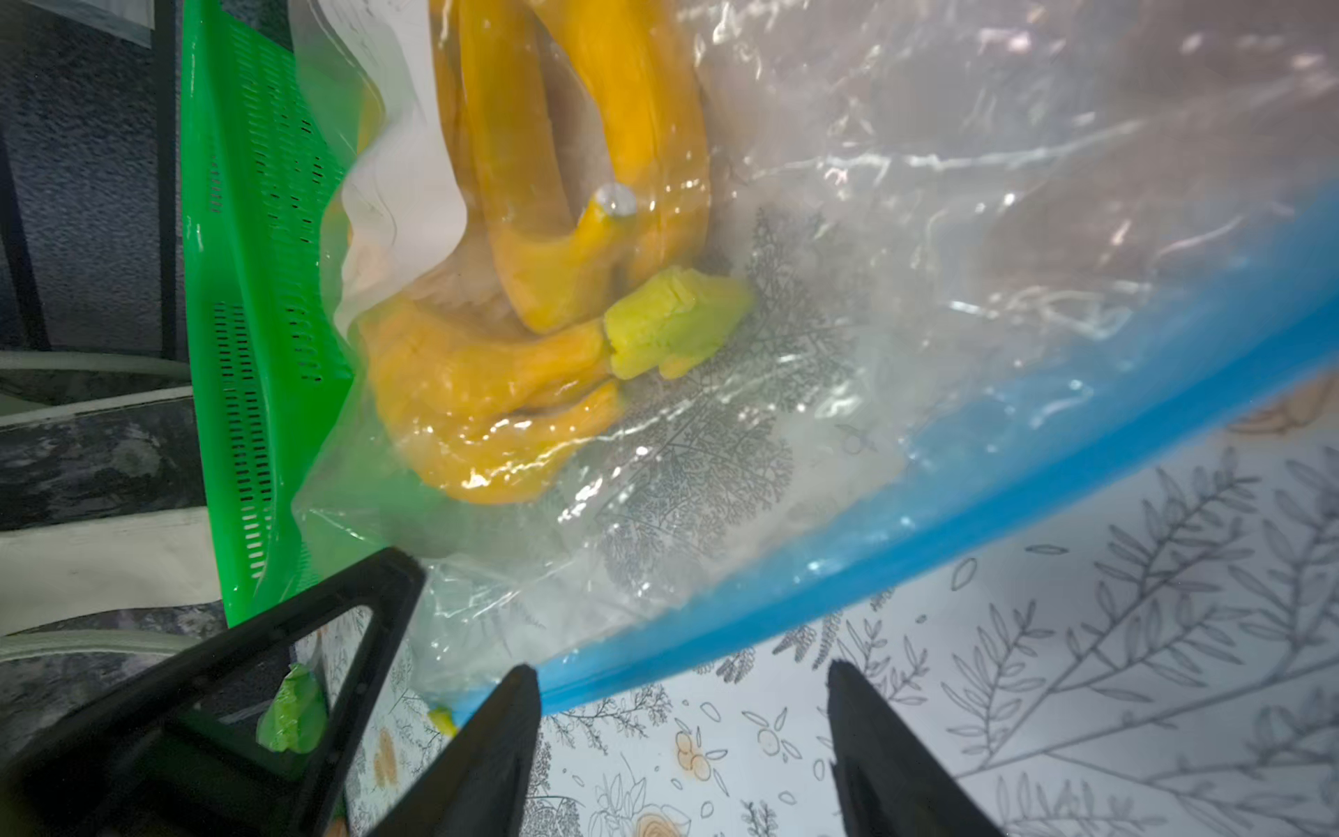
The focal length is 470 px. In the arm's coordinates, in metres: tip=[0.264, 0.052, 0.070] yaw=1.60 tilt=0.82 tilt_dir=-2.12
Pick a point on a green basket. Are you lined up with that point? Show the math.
Green basket: at (262, 172)
Going straight down, the gripper lands at: (816, 595)
Error right in the image ≈ -0.264 m
Error up in the image ≈ 0.162 m
Image right, in the arm's axes = (cos(yaw), sin(yaw)) = (cos(1.60), sin(1.60)) = (-0.029, 1.000)
Image up, in the arm's axes = (-sin(yaw), cos(yaw)) = (-1.000, -0.029)
Move = error right × image right + error up × image up = -0.264 × (-0.029, 1.000) + 0.162 × (-1.000, -0.029) = (-0.154, -0.269) m
Goal = tip + move = (0.264, 0.052) + (-0.154, -0.269) = (0.110, -0.217) m
Length of the move = √((-0.154)² + (-0.269)²) = 0.310 m
Lined up (within 0.02 m)? 0.310 ≥ 0.02, so no
